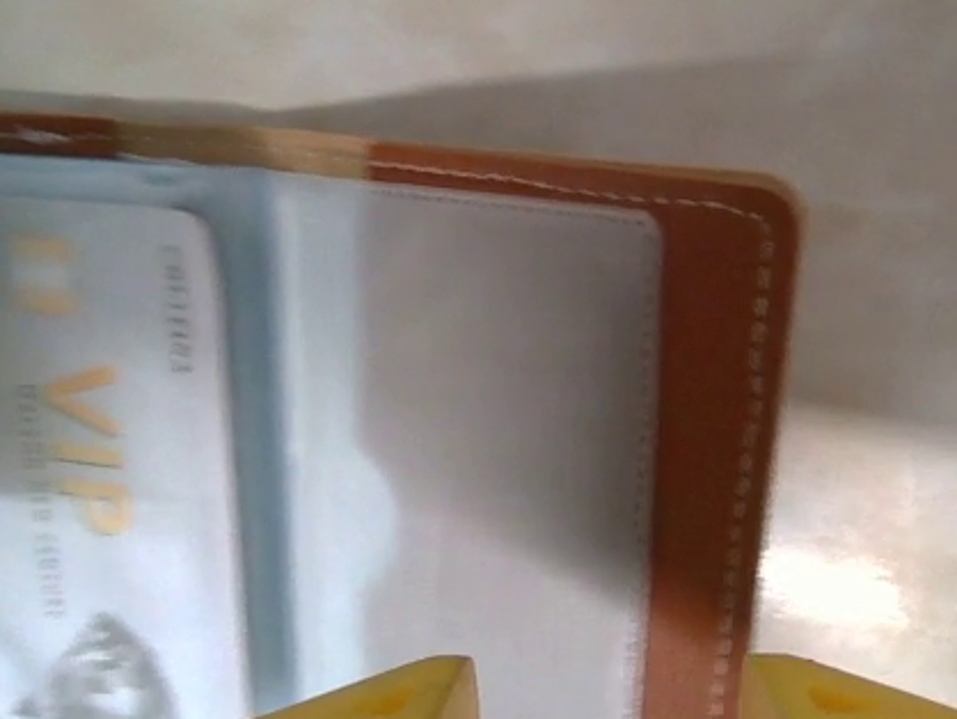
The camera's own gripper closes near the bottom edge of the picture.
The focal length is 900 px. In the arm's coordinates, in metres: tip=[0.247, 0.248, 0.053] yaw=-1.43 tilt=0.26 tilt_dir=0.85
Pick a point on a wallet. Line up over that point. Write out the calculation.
Wallet: pixel (296, 411)
Going straight down, the gripper lands at: (635, 604)
Gap right in the picture ≈ -0.050 m
Gap up in the picture ≈ 0.019 m
Picture right, in the arm's axes = (cos(yaw), sin(yaw)) = (cos(-1.43), sin(-1.43)) = (0.140, -0.990)
Picture up, in the arm's axes = (-sin(yaw), cos(yaw)) = (0.990, 0.140)
Move = gap right * picture right + gap up * picture up = -0.050 * (0.140, -0.990) + 0.019 * (0.990, 0.140) = (0.012, 0.052) m
New position = tip + move = (0.247, 0.248) + (0.012, 0.052) = (0.259, 0.300) m
Distance to move = sqrt(0.012^2 + 0.052^2) = 0.053 m
Lined up to begin with (within 0.02 m)? 0.053 >= 0.02, so no
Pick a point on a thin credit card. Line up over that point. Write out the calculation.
Thin credit card: pixel (62, 324)
Going straight down, the gripper lands at: (635, 604)
Gap right in the picture ≈ -0.085 m
Gap up in the picture ≈ 0.030 m
Picture right, in the arm's axes = (cos(yaw), sin(yaw)) = (cos(-1.43), sin(-1.43)) = (0.140, -0.990)
Picture up, in the arm's axes = (-sin(yaw), cos(yaw)) = (0.990, 0.140)
Move = gap right * picture right + gap up * picture up = -0.085 * (0.140, -0.990) + 0.030 * (0.990, 0.140) = (0.018, 0.088) m
New position = tip + move = (0.247, 0.248) + (0.018, 0.088) = (0.265, 0.336) m
Distance to move = sqrt(0.018^2 + 0.088^2) = 0.090 m
Lined up to begin with (within 0.02 m)? 0.090 >= 0.02, so no
